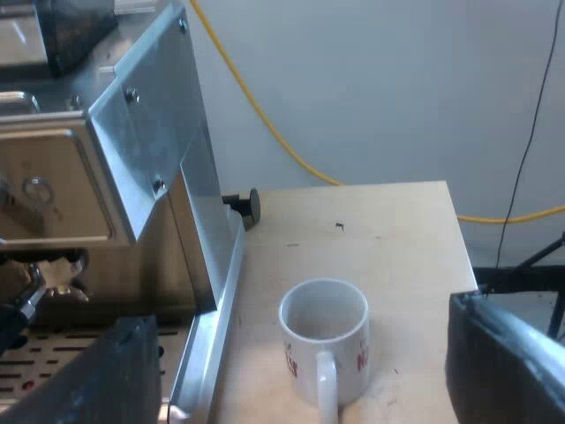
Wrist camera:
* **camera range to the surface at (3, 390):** 49.7 centimetres.
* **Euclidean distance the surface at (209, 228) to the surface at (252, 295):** 13.2 centimetres.
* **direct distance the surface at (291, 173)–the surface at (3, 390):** 92.2 centimetres.
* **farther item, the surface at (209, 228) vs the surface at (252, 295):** The surface at (252, 295).
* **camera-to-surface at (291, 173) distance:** 133.6 centimetres.
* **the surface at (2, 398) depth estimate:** 48.6 centimetres.
